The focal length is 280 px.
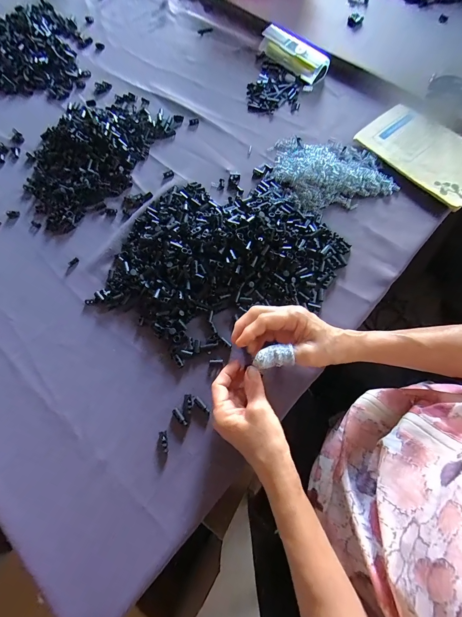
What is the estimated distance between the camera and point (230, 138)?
1.679 ft

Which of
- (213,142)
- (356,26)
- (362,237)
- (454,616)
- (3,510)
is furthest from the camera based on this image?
(356,26)

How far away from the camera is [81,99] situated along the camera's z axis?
0.563m

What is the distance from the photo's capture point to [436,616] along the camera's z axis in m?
0.173

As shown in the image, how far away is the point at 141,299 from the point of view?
39.1 cm

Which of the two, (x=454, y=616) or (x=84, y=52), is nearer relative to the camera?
(x=454, y=616)

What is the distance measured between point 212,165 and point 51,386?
1.413ft

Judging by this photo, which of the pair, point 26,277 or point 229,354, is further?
point 26,277

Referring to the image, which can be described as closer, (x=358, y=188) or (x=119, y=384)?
(x=119, y=384)

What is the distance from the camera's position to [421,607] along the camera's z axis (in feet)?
0.608

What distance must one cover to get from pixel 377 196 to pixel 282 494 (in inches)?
17.63

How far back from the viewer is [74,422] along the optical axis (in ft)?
1.151

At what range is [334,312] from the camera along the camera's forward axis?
38.6 centimetres

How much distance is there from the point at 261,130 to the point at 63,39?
55.1 cm

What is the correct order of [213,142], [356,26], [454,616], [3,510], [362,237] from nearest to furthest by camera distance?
[454,616] → [3,510] → [362,237] → [213,142] → [356,26]

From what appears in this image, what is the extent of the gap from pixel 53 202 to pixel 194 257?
0.279 m

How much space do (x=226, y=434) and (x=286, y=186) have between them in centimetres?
38.6

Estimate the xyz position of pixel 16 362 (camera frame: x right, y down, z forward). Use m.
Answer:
(-0.300, 0.076, 0.385)

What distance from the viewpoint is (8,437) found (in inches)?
13.42

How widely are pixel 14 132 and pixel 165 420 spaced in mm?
619

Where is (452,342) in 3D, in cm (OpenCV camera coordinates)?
(25.3, 3.8, 31.4)

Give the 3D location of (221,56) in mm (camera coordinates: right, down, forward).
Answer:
(-21, -553, 605)

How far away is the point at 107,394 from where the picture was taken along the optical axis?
0.366 metres
